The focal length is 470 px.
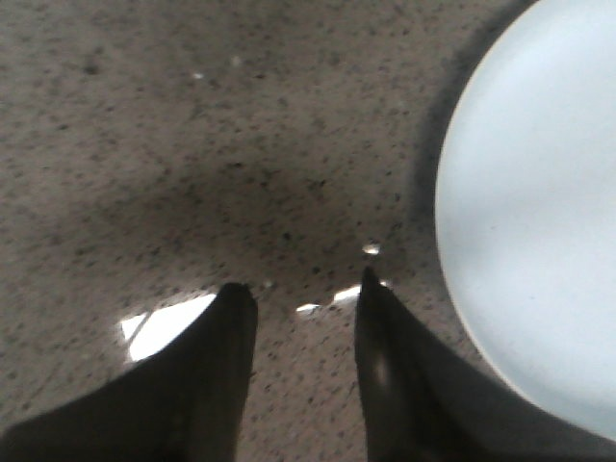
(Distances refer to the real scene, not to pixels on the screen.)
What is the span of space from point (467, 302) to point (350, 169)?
65mm

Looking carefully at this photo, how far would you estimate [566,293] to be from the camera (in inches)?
7.44

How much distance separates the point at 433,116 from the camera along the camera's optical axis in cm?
18.4

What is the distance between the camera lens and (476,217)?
183 millimetres

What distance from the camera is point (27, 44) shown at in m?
0.173

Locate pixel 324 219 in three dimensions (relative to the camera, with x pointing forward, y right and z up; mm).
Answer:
(184, 6, -4)

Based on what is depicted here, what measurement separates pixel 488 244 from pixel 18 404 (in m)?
0.190

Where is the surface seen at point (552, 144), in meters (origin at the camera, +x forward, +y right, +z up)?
(0.185, 0.095, 0.025)

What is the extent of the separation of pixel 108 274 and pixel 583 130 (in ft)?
0.628

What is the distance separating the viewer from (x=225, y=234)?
0.182 m

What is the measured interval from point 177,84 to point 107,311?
9.0 centimetres

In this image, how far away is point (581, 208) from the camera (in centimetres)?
18.8

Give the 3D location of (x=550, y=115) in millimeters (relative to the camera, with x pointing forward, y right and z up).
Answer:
(184, 93, 36)

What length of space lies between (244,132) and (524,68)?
10.6 cm

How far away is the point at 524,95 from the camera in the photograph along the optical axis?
0.181 meters

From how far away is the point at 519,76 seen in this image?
0.580 ft

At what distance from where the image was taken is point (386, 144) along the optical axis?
0.604 feet

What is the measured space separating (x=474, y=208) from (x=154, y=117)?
0.414 ft
